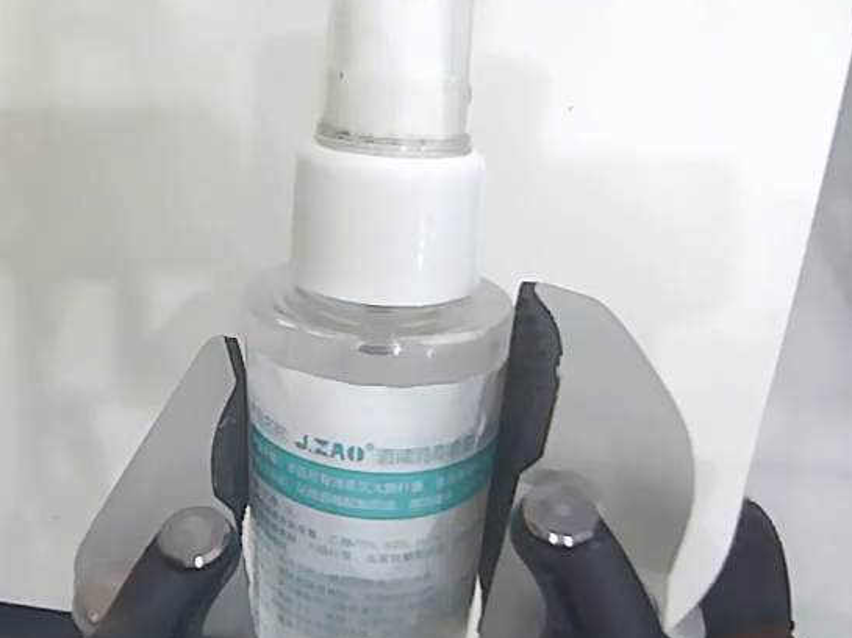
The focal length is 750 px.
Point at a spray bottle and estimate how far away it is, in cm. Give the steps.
Position in the image: (380, 340)
Endpoints: (246, 350), (499, 381)
Size in the image = √((499 - 246)² + (381 - 350)²) = 255 px
Actual size ≈ 3.6 cm
Depth = focal length · actual size / size in the image = 750 · 3.6 / 255 = 10.6 cm
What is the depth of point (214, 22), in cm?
19.5
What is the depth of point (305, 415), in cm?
10.2
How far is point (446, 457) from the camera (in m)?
0.104
